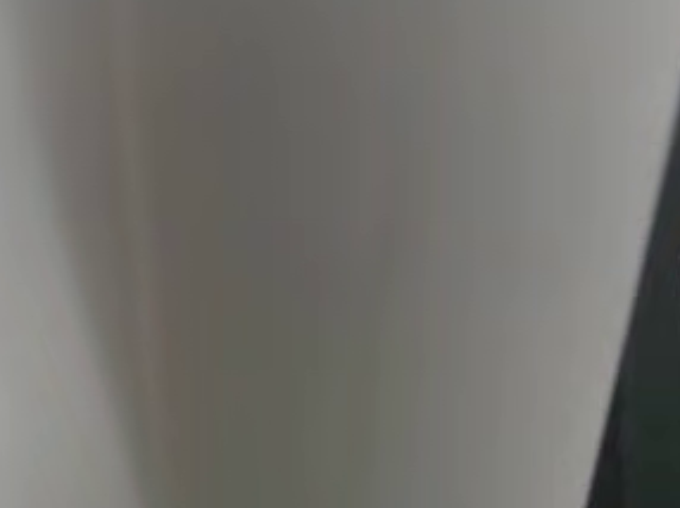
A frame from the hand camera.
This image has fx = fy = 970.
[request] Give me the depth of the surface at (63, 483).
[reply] 0.08 metres
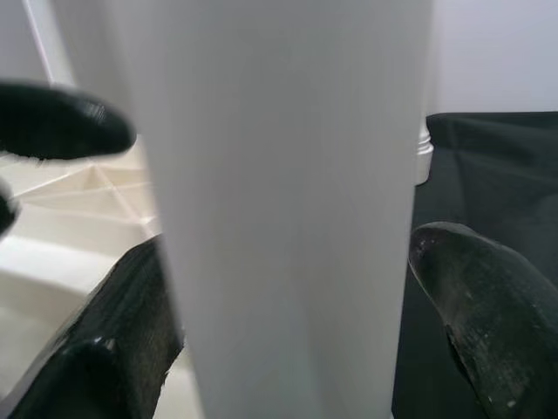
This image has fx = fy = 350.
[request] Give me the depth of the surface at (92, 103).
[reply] 0.13 metres
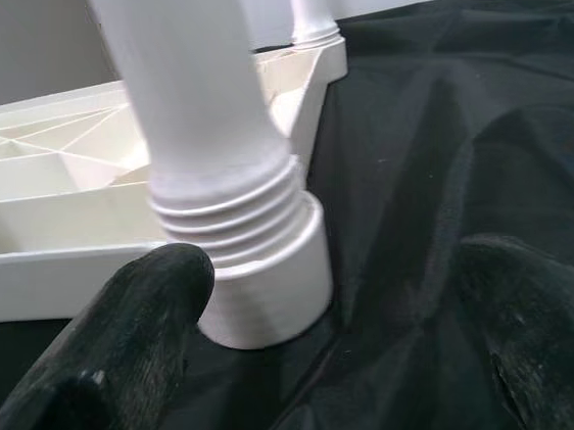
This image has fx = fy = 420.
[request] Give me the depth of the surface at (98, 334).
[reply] 0.06 metres
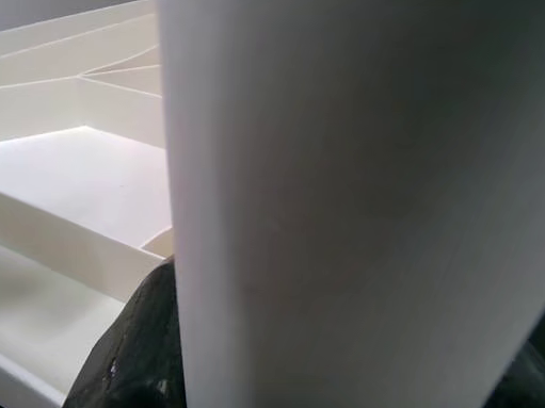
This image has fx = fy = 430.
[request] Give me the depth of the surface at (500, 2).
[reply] 0.04 metres
